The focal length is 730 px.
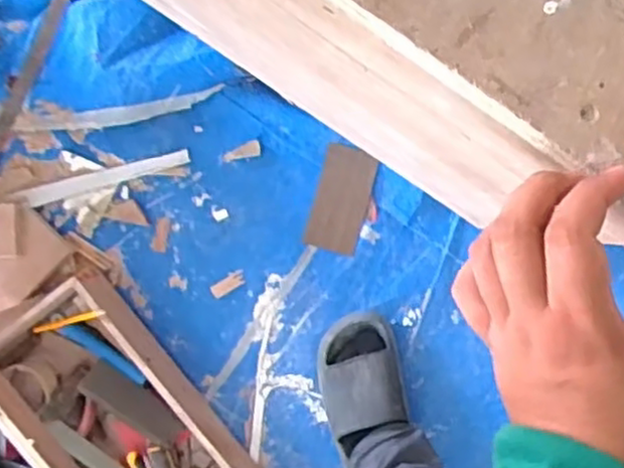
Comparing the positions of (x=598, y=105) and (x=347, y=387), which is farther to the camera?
(x=347, y=387)

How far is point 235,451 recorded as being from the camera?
3.425 ft

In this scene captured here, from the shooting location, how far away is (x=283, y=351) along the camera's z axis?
3.556ft

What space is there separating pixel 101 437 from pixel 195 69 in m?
0.527

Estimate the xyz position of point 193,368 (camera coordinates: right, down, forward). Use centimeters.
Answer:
(-16.9, 19.5, 108.8)

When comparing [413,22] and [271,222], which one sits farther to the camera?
[271,222]

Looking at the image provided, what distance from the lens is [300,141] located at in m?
1.072

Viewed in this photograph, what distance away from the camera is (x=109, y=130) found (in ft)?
3.547

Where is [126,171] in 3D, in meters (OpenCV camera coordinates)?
(-0.260, -0.088, 1.080)

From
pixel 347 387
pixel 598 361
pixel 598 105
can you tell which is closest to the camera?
pixel 598 361

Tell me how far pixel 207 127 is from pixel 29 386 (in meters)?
0.433

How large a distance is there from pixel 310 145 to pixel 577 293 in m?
0.811

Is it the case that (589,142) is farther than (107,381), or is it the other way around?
(107,381)

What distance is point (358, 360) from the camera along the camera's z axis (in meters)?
1.025

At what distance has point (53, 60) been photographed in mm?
1059

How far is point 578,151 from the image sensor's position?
1.028 feet

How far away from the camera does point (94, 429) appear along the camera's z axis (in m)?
1.049

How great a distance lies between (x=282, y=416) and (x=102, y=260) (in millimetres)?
340

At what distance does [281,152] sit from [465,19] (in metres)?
0.769

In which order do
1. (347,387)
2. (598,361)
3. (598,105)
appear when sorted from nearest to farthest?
(598,361) → (598,105) → (347,387)

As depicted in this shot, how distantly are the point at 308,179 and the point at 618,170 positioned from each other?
0.793 meters

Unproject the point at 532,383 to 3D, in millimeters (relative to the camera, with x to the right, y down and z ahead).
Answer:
(94, 64, 304)

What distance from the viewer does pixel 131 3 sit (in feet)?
3.405
